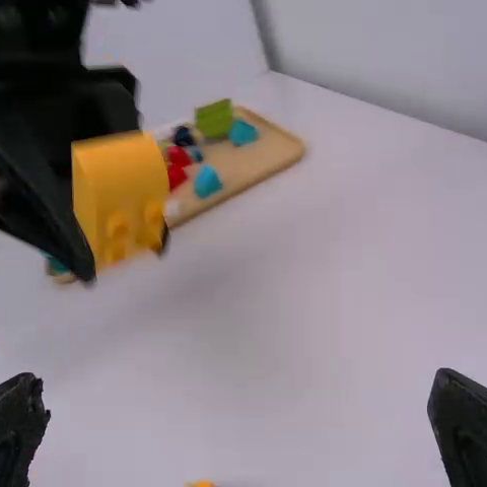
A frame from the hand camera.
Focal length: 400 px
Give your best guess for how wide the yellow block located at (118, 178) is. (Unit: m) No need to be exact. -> around 0.04 m
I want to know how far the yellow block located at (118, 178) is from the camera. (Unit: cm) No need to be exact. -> around 14 cm
